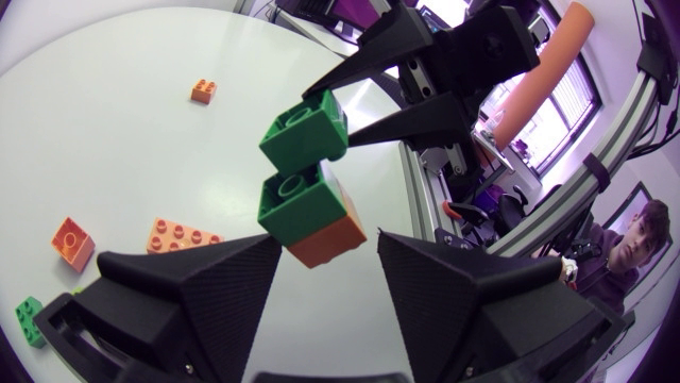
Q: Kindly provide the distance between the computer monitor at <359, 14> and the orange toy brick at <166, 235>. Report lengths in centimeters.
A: 141.9 cm.
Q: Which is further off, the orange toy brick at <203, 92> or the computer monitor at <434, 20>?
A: The computer monitor.
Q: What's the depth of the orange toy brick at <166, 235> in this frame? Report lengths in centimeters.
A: 15.7 cm.
